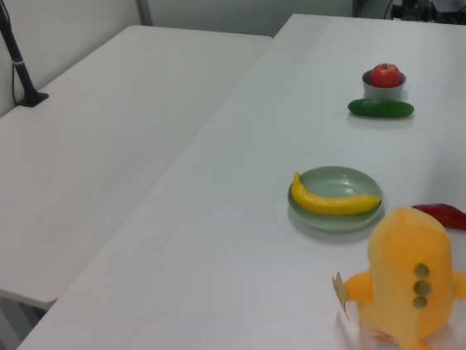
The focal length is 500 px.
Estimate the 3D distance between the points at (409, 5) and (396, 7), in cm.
10.1
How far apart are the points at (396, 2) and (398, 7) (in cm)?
1.0
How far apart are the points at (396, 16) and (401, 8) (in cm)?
1.6
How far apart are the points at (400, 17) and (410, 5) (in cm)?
9.3
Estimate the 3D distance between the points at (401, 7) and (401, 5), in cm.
0.7
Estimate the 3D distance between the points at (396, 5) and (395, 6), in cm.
0.3
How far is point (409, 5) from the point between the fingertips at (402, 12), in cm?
4.4
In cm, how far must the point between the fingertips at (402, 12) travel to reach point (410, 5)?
4.4
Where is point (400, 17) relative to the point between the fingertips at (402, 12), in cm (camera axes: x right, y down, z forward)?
-1.6, 2.1, -4.2
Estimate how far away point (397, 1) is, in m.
0.952
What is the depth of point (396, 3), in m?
0.956
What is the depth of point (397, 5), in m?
0.956
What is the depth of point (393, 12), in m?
0.965
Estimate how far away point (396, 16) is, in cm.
96.8
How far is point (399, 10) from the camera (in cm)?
95.8
